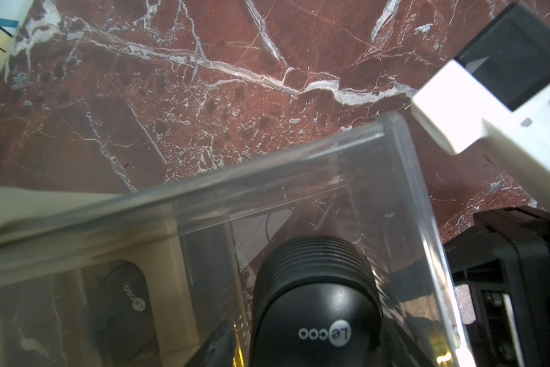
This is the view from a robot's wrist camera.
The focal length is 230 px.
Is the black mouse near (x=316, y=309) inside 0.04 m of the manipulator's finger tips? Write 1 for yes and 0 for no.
1
